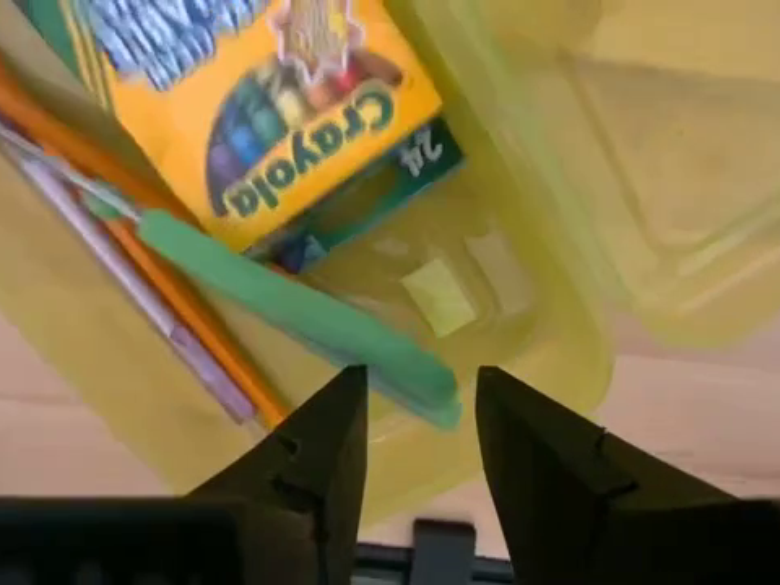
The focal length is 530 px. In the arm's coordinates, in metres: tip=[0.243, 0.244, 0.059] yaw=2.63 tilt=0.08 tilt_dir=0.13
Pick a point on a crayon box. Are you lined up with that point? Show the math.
Crayon box: pixel (288, 112)
Going straight down, the gripper lands at: (424, 270)
Offset right in the image ≈ -0.035 m
Offset up in the image ≈ 0.050 m
Image right, in the arm's axes = (cos(yaw), sin(yaw)) = (cos(2.63), sin(2.63)) = (-0.872, 0.490)
Image up, in the arm's axes = (-sin(yaw), cos(yaw)) = (-0.490, -0.872)
Move = offset right × image right + offset up × image up = -0.035 × (-0.872, 0.490) + 0.050 × (-0.490, -0.872) = (0.006, -0.061) m
New position = tip + move = (0.243, 0.244) + (0.006, -0.061) = (0.249, 0.183) m
Distance to move = √(0.006² + (-0.061)²) = 0.061 m
Lined up (within 0.02 m)? 0.061 ≥ 0.02, so no
